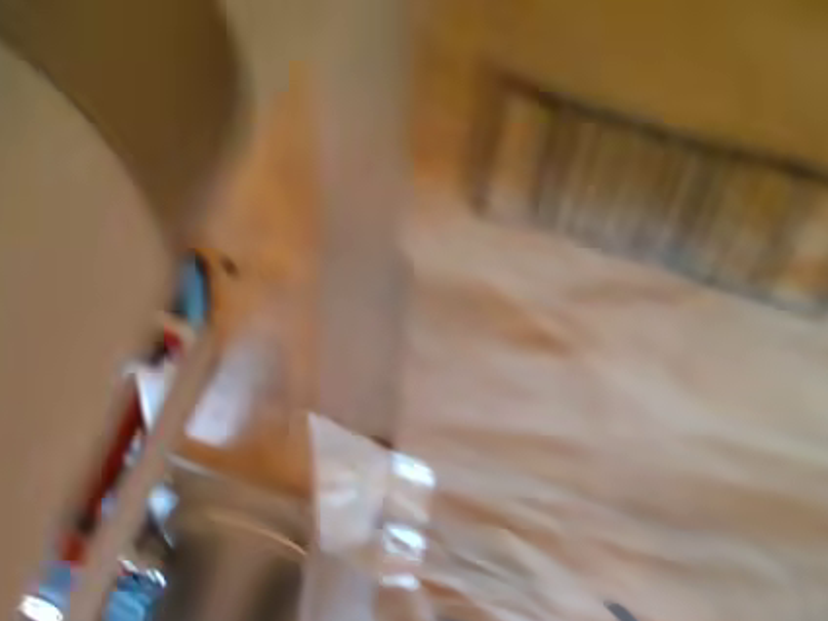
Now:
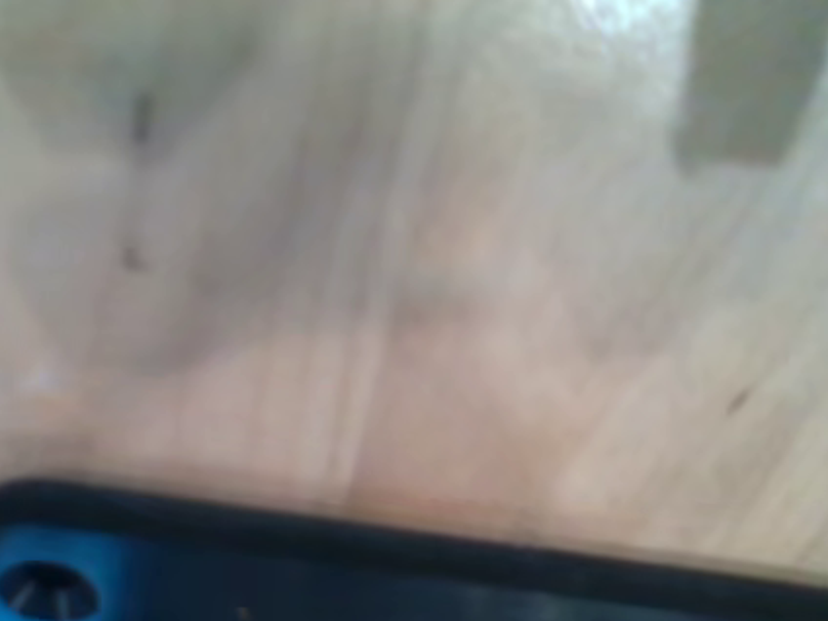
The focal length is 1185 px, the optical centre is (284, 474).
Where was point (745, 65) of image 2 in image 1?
out of view
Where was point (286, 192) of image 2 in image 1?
out of view
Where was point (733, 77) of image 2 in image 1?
out of view
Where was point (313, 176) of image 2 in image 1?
out of view
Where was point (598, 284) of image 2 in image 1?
out of view
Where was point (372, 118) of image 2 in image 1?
out of view
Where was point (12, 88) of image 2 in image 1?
out of view
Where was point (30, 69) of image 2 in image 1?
out of view
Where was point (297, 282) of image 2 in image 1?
out of view
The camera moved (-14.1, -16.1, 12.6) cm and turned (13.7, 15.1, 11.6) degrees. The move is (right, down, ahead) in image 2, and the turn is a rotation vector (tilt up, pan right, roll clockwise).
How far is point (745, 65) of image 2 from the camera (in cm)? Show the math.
Same point in image 1: out of view, so can't triangulate
Depth ≈ 7.9 cm
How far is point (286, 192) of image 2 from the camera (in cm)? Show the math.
Same point in image 1: out of view, so can't triangulate
Depth ≈ 8.8 cm
